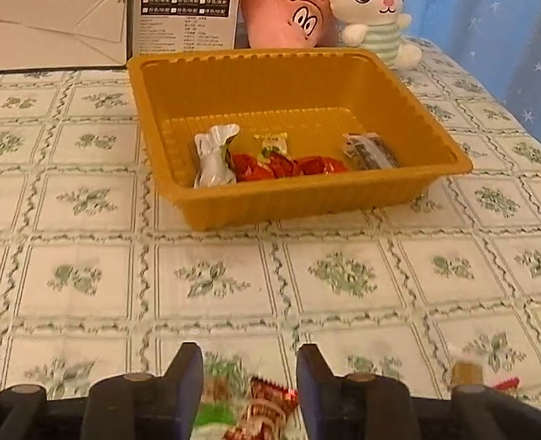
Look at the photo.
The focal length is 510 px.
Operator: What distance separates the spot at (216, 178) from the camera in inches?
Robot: 16.4 in
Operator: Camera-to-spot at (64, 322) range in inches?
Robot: 12.7 in
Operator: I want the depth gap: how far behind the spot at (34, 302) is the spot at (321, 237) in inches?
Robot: 3.7 in
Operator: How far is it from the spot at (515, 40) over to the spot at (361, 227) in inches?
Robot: 28.2 in
